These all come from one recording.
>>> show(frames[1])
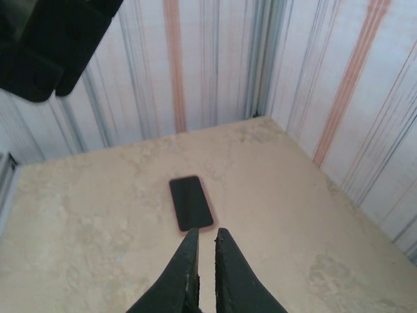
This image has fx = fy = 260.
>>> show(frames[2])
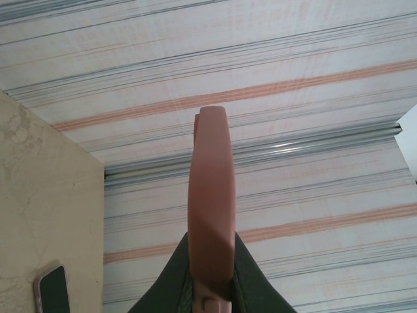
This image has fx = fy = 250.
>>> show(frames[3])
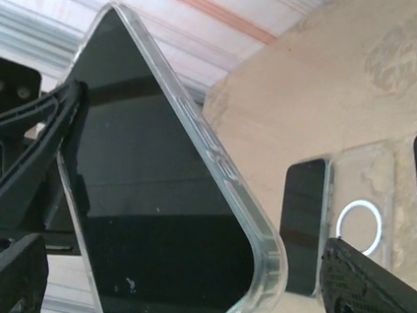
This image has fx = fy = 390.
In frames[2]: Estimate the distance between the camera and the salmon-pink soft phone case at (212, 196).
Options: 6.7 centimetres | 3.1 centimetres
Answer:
6.7 centimetres
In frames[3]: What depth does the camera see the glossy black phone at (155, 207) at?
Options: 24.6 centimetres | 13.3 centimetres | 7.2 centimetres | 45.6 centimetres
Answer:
13.3 centimetres
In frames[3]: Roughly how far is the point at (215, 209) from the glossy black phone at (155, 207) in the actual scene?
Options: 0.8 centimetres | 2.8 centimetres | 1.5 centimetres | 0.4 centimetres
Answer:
2.8 centimetres
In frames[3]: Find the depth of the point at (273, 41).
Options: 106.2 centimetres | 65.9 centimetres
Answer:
65.9 centimetres
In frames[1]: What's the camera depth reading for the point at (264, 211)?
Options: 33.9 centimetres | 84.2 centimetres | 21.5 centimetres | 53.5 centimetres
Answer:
53.5 centimetres
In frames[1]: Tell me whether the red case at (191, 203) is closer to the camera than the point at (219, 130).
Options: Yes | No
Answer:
Yes
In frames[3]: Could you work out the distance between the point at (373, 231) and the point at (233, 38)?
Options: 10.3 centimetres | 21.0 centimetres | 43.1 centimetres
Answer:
43.1 centimetres
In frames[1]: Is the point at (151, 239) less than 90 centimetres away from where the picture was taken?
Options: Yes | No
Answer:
Yes
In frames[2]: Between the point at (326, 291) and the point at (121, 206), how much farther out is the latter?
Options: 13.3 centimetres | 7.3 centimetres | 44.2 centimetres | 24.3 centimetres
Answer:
13.3 centimetres
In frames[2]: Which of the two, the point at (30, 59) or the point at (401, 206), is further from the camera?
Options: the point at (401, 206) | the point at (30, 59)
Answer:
the point at (401, 206)
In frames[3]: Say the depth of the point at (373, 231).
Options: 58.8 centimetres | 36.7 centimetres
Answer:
36.7 centimetres
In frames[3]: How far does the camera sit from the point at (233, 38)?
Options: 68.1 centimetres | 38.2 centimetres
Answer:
68.1 centimetres
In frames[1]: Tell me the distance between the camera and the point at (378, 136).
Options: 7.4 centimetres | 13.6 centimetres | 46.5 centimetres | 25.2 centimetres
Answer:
46.5 centimetres
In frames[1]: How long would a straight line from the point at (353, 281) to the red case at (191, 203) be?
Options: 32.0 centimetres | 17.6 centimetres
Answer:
32.0 centimetres
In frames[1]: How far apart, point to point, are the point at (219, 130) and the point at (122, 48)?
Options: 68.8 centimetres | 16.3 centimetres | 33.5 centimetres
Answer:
33.5 centimetres
